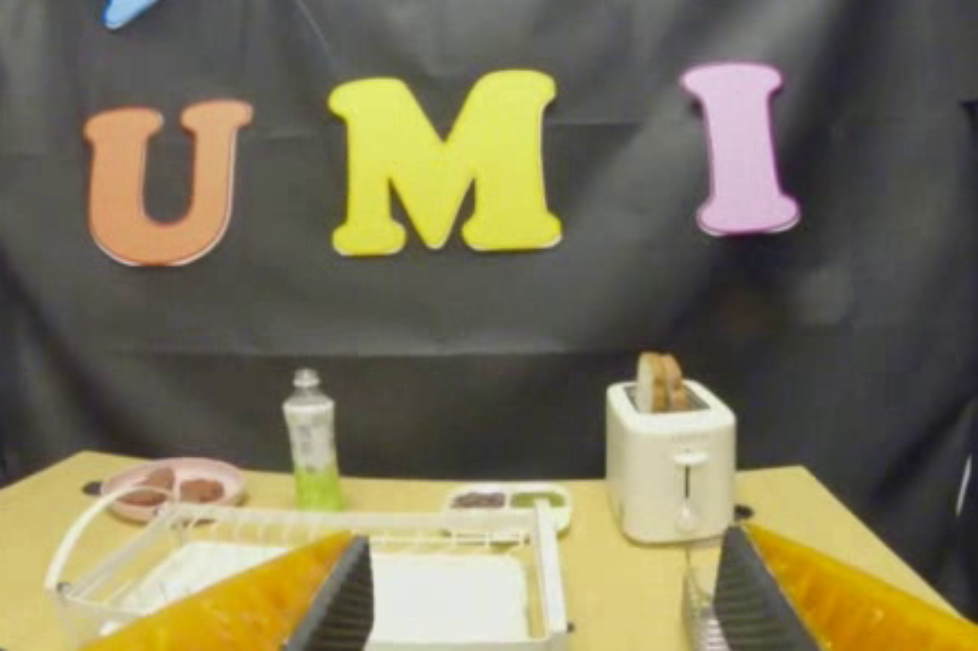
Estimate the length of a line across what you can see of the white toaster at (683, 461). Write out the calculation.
True size ≈ 14.0 cm
Edges: (607, 461), (735, 461)
Size in the image = 735 − 607 = 128 px
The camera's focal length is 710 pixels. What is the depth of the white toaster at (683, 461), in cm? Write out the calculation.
Distance = focal length × true size ÷ size in the image = 710 × 14.0 ÷ 128 = 77.7 cm
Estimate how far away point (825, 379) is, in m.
1.070
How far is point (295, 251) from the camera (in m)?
1.047
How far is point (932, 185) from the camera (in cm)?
106.0
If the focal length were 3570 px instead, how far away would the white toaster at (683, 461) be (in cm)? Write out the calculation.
Distance = focal length × true size ÷ size in the image = 3570 × 14.0 ÷ 128 = 390.5 cm
